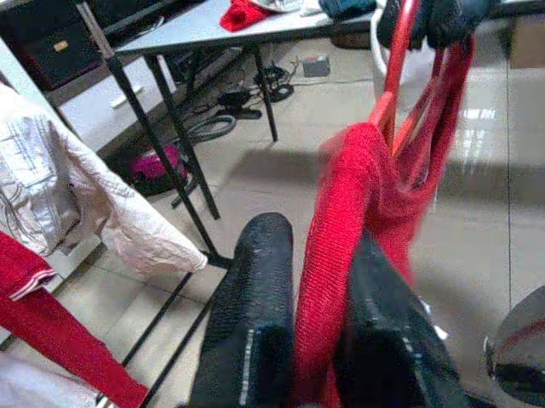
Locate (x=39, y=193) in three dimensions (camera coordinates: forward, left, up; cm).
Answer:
(58.2, 40.2, 2.5)

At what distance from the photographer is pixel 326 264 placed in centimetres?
6.4

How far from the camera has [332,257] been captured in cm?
6.5

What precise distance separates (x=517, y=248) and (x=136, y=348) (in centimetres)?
115.8

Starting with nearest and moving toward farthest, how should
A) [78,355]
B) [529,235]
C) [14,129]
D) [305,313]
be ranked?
[305,313], [14,129], [78,355], [529,235]

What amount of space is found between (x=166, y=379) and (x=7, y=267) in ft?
1.948

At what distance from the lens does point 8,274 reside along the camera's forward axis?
523 millimetres

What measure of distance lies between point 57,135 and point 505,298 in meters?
1.084

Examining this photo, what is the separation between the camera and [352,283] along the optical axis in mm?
61

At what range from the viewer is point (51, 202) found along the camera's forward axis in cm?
61.4

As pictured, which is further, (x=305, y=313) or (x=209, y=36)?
(x=209, y=36)

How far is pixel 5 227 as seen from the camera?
1.969 feet

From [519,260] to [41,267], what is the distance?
3.764 feet

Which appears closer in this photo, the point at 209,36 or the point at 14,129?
the point at 14,129

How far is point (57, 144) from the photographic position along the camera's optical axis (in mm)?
591

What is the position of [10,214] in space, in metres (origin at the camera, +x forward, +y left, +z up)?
(0.590, 0.457, -0.011)

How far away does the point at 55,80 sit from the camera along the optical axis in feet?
3.872

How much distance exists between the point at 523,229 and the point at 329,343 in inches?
48.34

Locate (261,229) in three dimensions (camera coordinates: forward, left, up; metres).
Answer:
(0.074, 0.003, -0.005)

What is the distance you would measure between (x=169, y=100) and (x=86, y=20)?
0.359 metres

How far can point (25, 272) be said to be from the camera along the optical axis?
53.6cm

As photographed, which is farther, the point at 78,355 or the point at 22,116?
the point at 78,355

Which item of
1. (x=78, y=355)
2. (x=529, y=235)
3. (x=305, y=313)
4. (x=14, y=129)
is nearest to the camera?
(x=305, y=313)
